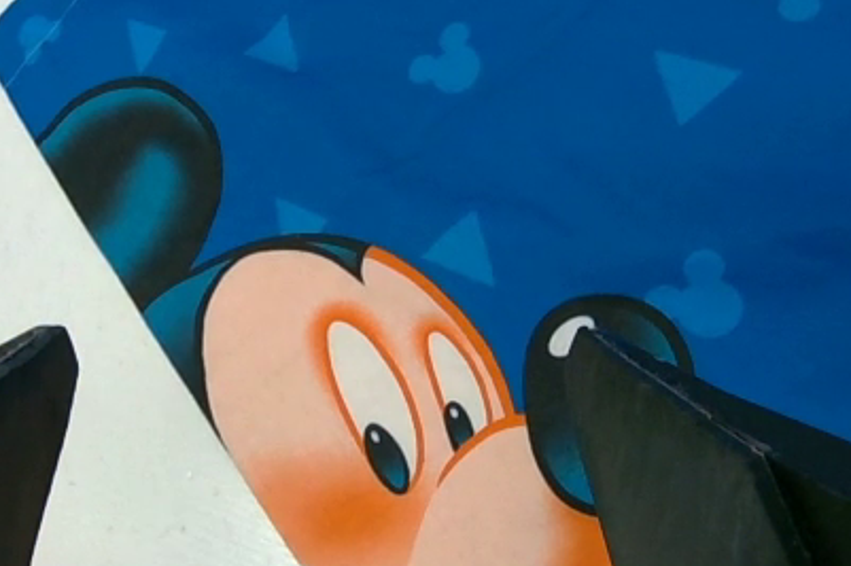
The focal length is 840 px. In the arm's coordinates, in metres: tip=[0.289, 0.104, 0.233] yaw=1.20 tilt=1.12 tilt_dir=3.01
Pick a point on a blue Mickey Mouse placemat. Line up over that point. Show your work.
Blue Mickey Mouse placemat: pixel (550, 7)
Going straight down, the gripper lands at: (571, 373)
Gap right in the image ≈ 0.002 m
Gap up in the image ≈ 0.165 m
Image right, in the arm's axes = (cos(yaw), sin(yaw)) = (cos(1.20), sin(1.20)) = (0.362, 0.932)
Image up, in the arm's axes = (-sin(yaw), cos(yaw)) = (-0.932, 0.362)
Move = gap right * image right + gap up * image up = 0.002 * (0.362, 0.932) + 0.165 * (-0.932, 0.362) = (-0.153, 0.062) m
Goal = tip + move = (0.289, 0.104) + (-0.153, 0.062) = (0.136, 0.166) m
Length of the move = sqrt((-0.153)^2 + 0.062^2) = 0.165 m
Lined up before moving (within 0.02 m)? 0.165 >= 0.02, so no
